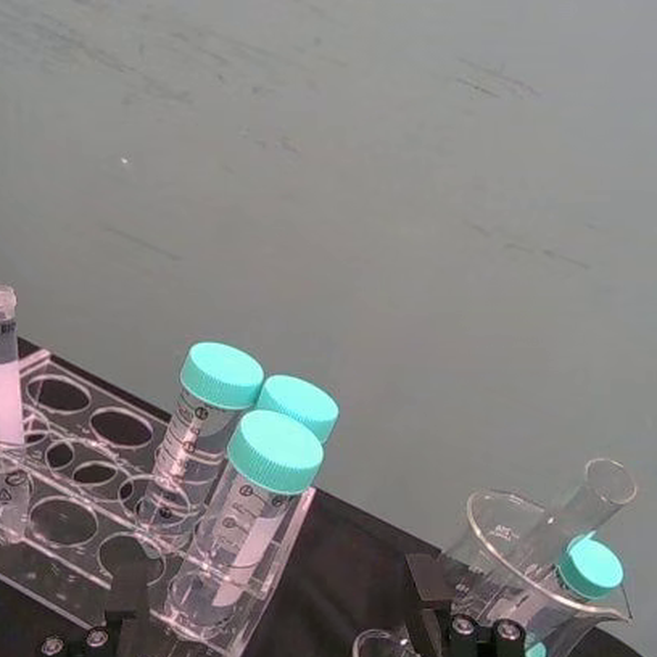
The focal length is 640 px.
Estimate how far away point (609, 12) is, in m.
0.567
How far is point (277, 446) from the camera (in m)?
0.220
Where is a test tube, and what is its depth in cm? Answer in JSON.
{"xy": [276, 454], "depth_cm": 21.6}
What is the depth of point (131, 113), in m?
0.736
